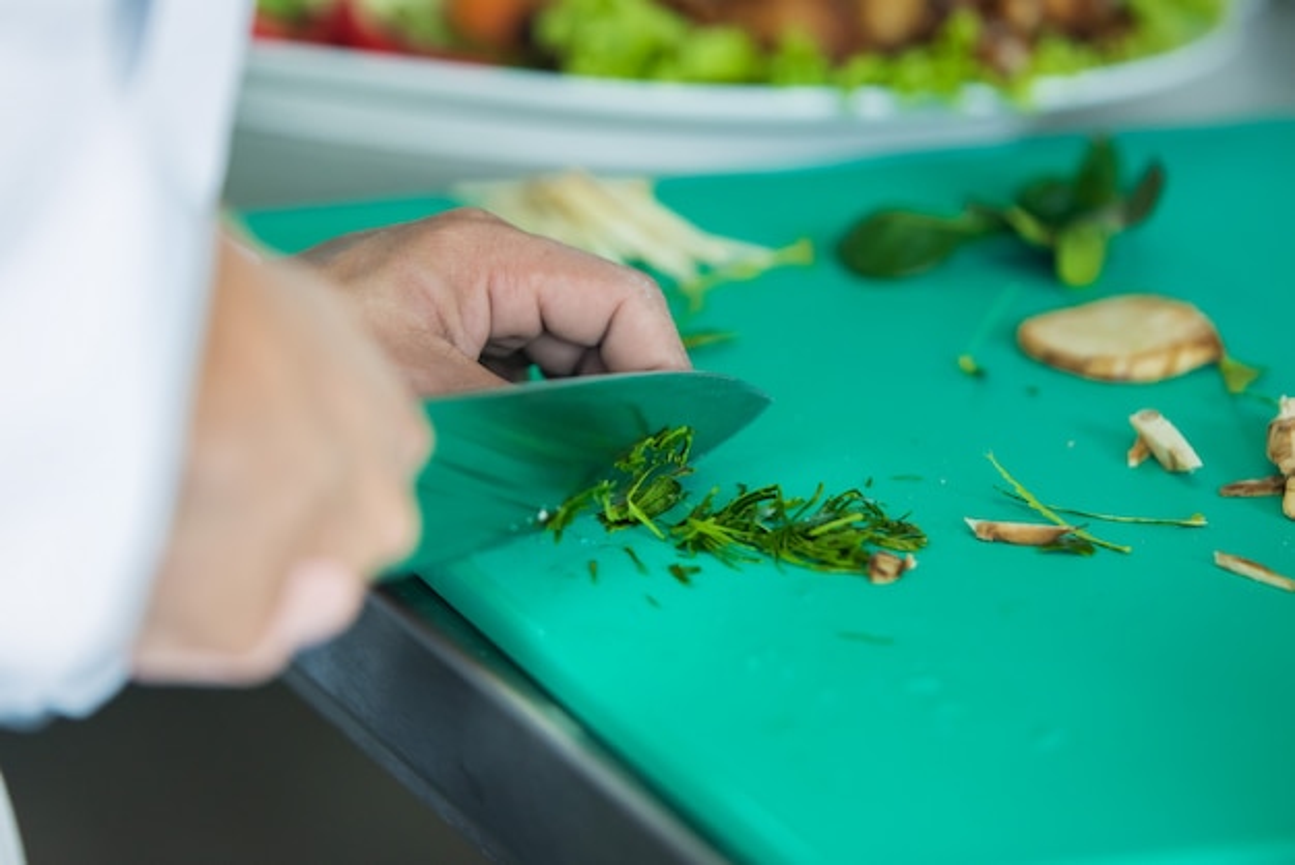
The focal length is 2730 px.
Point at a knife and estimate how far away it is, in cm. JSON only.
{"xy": [555, 448], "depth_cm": 63.5}
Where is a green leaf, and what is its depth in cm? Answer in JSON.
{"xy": [909, 241], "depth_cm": 88.1}
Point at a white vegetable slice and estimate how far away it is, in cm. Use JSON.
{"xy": [1124, 338], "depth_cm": 80.5}
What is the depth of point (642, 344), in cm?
68.8
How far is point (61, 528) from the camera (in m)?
0.45
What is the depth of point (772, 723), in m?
0.61
